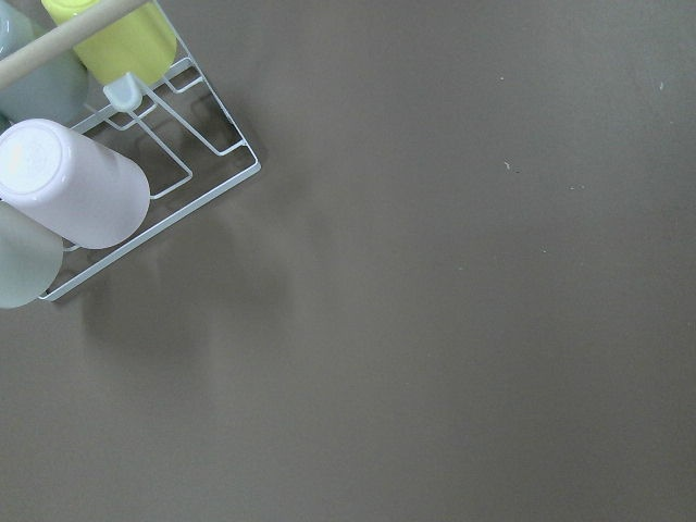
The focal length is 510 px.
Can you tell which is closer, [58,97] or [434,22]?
[58,97]

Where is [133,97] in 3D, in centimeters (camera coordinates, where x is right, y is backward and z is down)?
(-13.4, -31.4, -10.4)

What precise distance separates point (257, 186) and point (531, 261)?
25.5 cm

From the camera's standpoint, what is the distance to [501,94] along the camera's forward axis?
474mm

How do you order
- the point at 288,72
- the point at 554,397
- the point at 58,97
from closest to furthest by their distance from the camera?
the point at 58,97
the point at 554,397
the point at 288,72

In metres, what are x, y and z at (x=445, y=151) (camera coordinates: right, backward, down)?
(0.089, -0.466, -0.103)

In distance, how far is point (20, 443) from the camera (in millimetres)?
433

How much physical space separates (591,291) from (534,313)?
5.3 centimetres

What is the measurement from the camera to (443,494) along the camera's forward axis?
1.347ft

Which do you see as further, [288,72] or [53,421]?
[288,72]

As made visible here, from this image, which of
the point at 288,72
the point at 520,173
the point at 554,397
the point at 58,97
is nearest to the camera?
the point at 58,97

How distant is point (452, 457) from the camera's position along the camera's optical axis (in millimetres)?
416

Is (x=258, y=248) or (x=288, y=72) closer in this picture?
(x=258, y=248)

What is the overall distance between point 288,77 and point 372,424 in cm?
32.9

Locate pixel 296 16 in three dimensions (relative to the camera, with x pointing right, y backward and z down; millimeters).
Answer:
(-52, -499, -244)

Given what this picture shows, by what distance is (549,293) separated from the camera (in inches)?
17.20

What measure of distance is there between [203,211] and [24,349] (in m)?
0.200

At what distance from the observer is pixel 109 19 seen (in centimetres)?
31.7

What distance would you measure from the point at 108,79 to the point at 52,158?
0.399ft

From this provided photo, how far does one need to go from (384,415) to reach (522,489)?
12.5 cm

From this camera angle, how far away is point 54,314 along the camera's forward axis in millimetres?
453

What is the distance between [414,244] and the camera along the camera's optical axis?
0.450 meters

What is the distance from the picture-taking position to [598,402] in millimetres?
418
